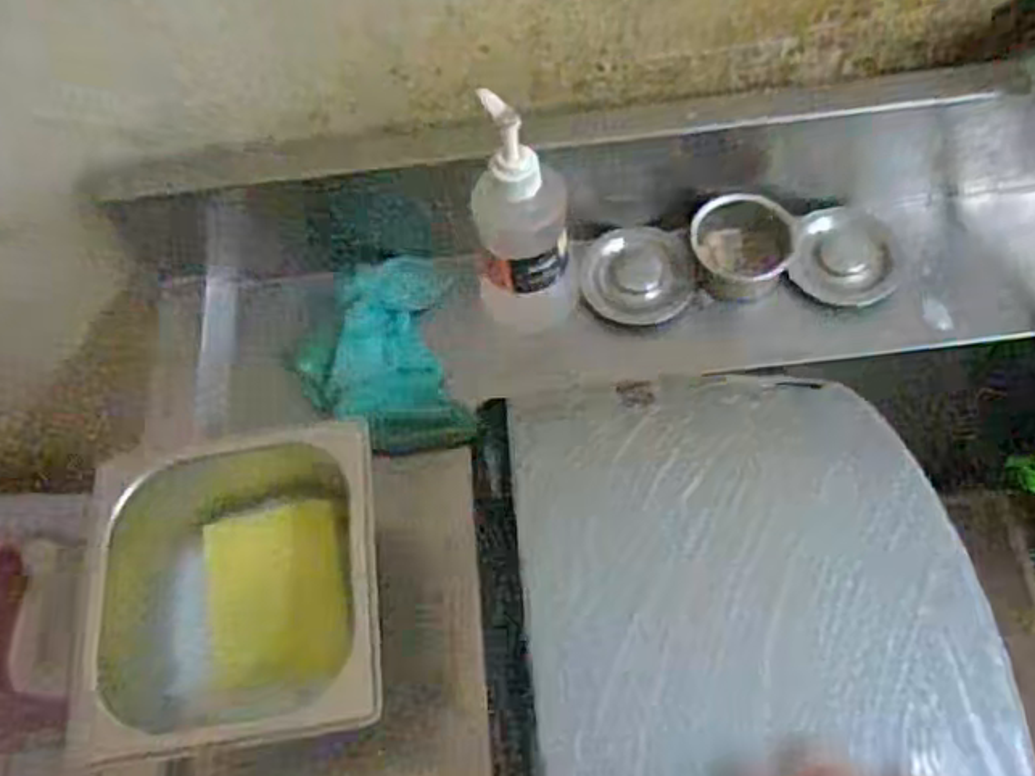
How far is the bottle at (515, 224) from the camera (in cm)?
63.6
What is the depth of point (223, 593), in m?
0.513
